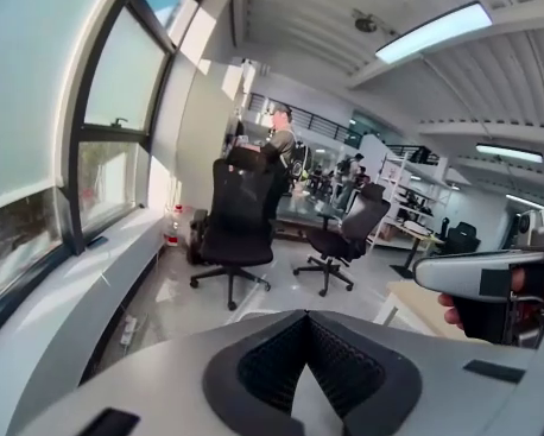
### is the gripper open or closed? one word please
closed

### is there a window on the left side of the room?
yes, there is

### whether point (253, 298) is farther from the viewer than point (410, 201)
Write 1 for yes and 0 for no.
0

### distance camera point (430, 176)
Approximately 2.76 m.

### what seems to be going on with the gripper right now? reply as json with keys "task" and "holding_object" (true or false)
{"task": "unclear, the gripper is just facing an office or workshop room", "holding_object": false}

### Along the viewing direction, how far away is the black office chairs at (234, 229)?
Approximately 1.50 m.

